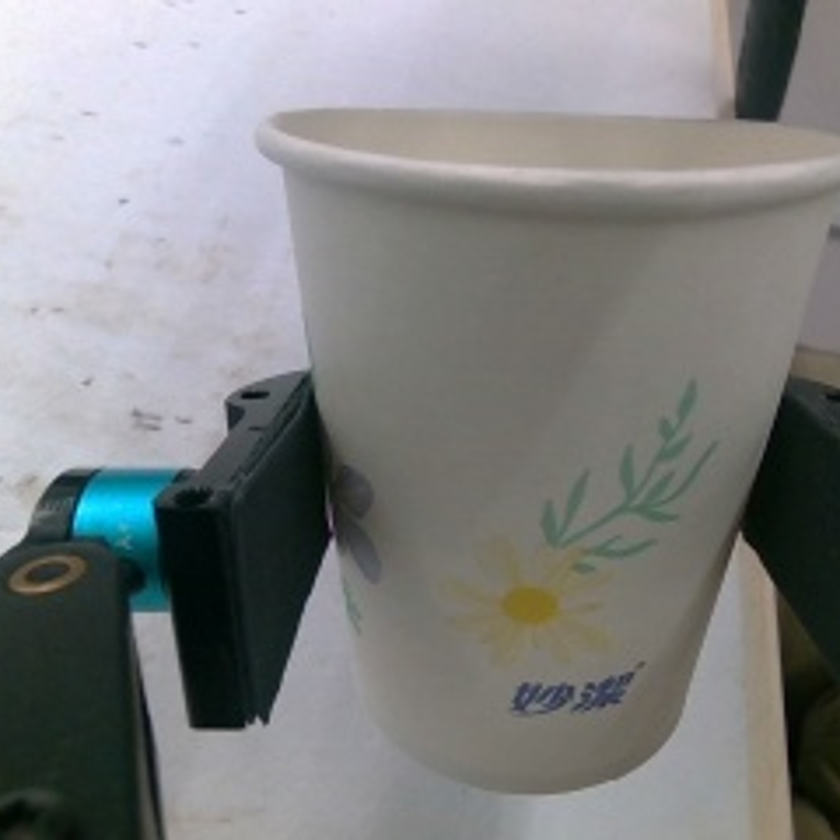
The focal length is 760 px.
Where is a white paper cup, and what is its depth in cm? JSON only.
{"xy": [558, 260], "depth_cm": 5.7}
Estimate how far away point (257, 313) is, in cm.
22.6
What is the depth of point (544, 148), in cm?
10.7
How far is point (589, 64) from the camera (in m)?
0.32
